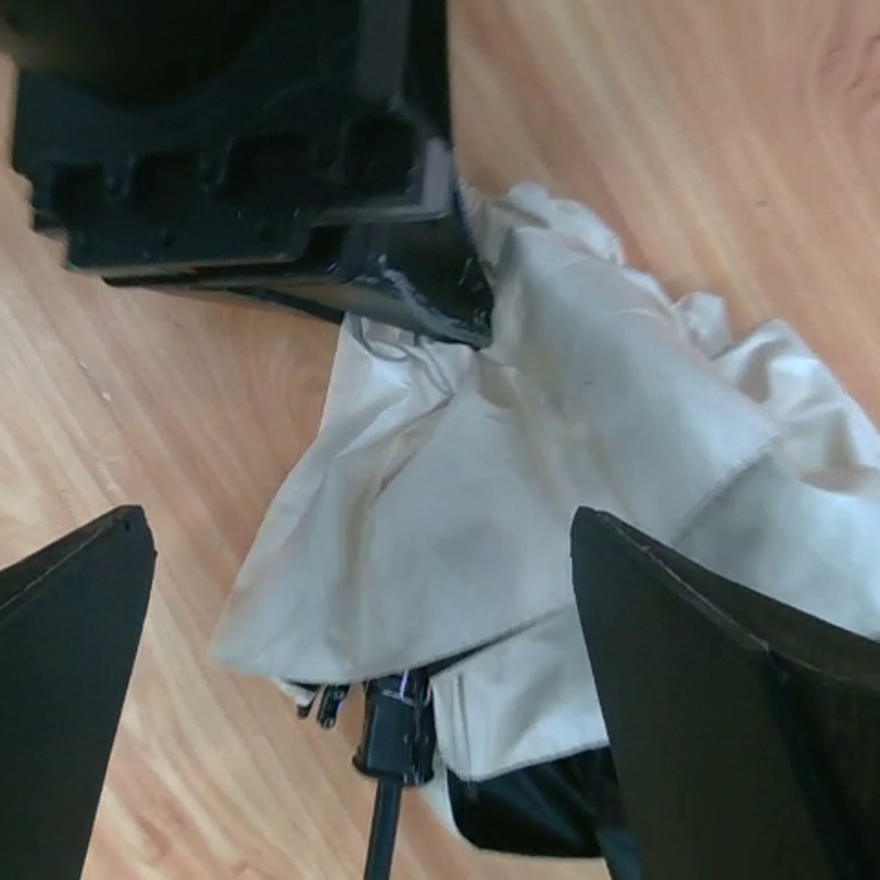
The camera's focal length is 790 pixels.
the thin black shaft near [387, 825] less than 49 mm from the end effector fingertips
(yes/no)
No.
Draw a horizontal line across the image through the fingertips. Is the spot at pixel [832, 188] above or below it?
Above.
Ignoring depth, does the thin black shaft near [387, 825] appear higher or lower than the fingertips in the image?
Lower.
